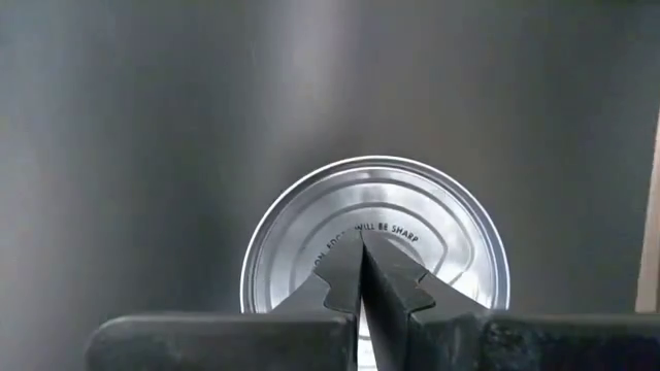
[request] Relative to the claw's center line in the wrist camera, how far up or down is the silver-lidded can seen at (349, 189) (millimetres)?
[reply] The TCP, moving up or down in the tool frame to center on the silver-lidded can seen at (349, 189), needs to go 10 mm up.
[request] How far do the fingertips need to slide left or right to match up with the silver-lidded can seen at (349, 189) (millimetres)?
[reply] Laterally, the silver-lidded can seen at (349, 189) lies away from the gripper tips by 4 mm left.
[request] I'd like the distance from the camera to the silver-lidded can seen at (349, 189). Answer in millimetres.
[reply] The silver-lidded can seen at (349, 189) has a depth from the camera of 131 mm.
